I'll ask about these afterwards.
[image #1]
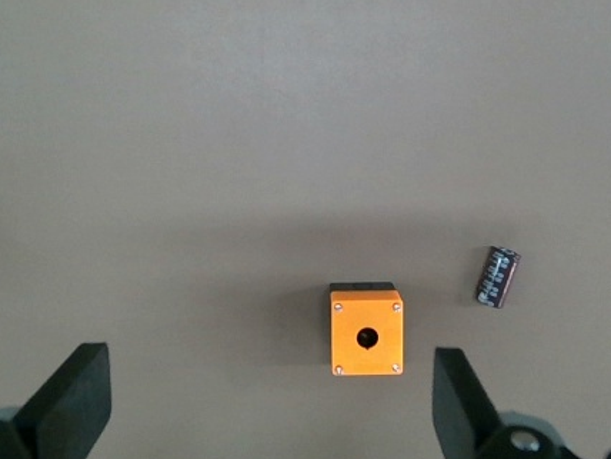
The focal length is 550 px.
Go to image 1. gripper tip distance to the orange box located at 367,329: 424 mm
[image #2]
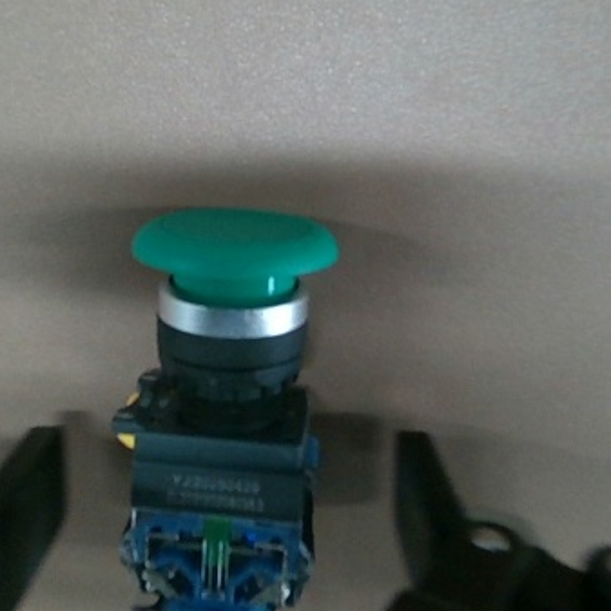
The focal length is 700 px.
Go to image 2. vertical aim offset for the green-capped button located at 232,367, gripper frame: up by 33 mm
